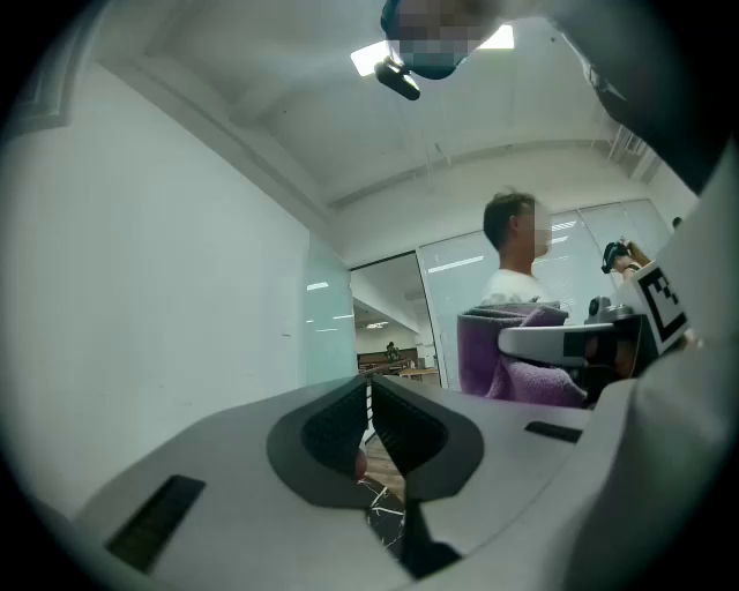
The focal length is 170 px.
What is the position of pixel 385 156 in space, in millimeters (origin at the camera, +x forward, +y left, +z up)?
(1673, -193, 1575)

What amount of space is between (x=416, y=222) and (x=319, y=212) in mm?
1173

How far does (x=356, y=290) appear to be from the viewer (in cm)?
223.2

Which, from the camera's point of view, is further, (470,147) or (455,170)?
(455,170)

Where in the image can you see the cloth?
(535, 382)

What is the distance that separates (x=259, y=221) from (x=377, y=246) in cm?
128.4

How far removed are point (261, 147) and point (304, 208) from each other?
0.782 meters

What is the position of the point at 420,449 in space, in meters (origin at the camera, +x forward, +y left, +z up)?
(0.063, -0.025, -0.072)

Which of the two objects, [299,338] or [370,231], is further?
[370,231]

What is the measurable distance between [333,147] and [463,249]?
177.5cm

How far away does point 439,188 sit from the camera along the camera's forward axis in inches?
70.72

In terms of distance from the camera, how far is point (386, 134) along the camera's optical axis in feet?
4.660

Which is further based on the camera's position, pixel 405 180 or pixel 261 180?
pixel 405 180

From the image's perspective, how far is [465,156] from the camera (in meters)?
1.583

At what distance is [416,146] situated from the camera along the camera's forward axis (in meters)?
1.451

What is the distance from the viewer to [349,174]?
1.865 m

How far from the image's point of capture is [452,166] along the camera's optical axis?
5.788 ft

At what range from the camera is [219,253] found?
810 millimetres
